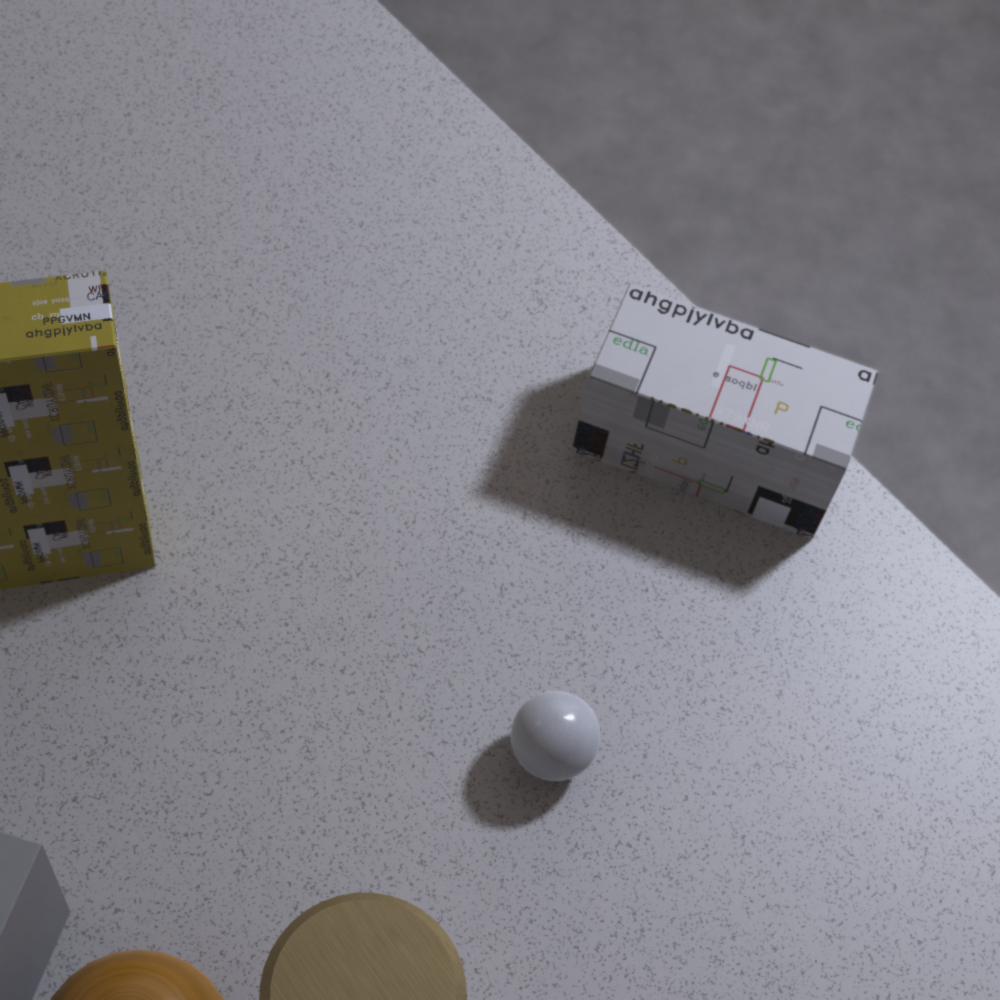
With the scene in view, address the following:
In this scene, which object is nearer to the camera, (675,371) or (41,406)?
(41,406)

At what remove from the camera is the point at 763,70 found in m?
2.301

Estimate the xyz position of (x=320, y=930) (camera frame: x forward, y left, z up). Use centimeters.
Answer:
(62.0, 6.5, -15.5)

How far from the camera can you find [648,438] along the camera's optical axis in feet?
2.731

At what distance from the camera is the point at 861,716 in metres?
0.805

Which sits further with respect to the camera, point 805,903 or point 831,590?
point 831,590

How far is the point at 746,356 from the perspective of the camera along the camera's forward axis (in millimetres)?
823

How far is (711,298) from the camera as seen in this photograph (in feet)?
6.873

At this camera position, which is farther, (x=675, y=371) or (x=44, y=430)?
(x=675, y=371)

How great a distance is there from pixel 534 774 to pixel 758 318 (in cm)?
140.3

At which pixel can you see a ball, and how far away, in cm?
(555, 735), 74.5 cm

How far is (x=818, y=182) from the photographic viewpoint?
7.240 feet

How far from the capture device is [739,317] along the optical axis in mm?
2084

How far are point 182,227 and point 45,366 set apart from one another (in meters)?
0.273

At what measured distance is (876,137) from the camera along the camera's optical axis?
7.401 ft

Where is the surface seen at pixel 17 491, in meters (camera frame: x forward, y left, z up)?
(0.732, 0.205, 0.004)

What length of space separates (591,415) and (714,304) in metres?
1.290

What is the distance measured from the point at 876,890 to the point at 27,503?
0.408 metres
